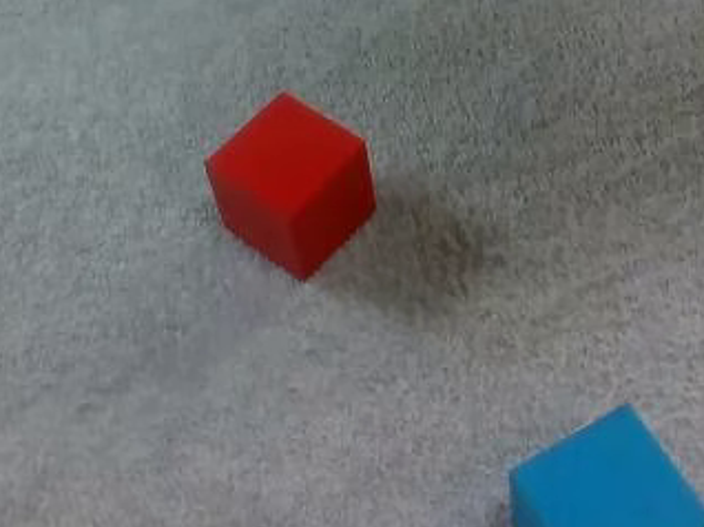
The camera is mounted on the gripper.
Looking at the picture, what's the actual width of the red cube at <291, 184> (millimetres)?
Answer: 49 millimeters
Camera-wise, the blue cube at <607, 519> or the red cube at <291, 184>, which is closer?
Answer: the blue cube
